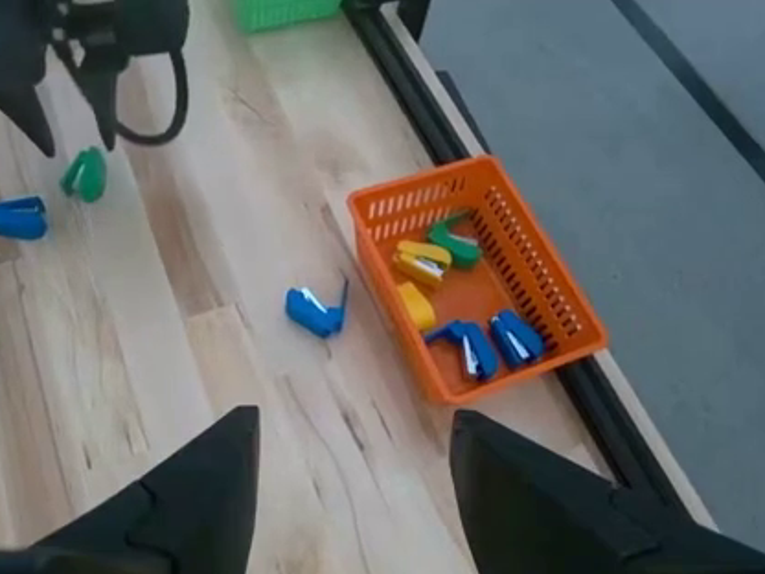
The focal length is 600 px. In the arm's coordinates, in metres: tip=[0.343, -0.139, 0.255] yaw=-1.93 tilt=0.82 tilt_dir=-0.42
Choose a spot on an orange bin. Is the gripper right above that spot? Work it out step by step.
Orange bin: at (475, 273)
Spot straight below the gripper: (287, 561)
Offset right in the image ≈ 0.132 m
Offset up in the image ≈ 0.196 m
Image right, in the arm's axes = (cos(yaw), sin(yaw)) = (cos(-1.93), sin(-1.93)) = (-0.352, -0.936)
Image up, in the arm's axes = (-sin(yaw), cos(yaw)) = (0.936, -0.352)
Move = offset right × image right + offset up × image up = 0.132 × (-0.352, -0.936) + 0.196 × (0.936, -0.352) = (0.137, -0.193) m
Target = tip + move = (0.343, -0.139) + (0.137, -0.193) = (0.480, -0.332) m
Distance to move = √(0.137² + (-0.193)²) = 0.237 m
Lined up (within 0.02 m)? 0.237 ≥ 0.02, so no
